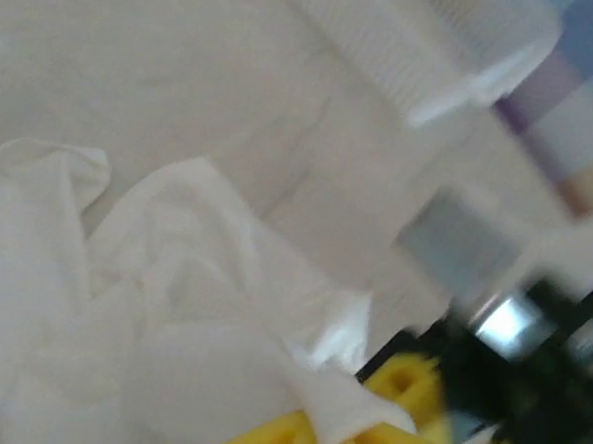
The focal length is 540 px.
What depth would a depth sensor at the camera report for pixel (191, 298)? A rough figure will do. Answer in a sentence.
It's about 37 centimetres away.

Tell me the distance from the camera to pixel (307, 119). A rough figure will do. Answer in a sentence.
That's 53 centimetres.

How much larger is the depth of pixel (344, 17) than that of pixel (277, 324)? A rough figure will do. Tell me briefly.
Approximately 13 centimetres.

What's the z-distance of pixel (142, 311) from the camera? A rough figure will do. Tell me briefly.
Somewhere near 33 centimetres.

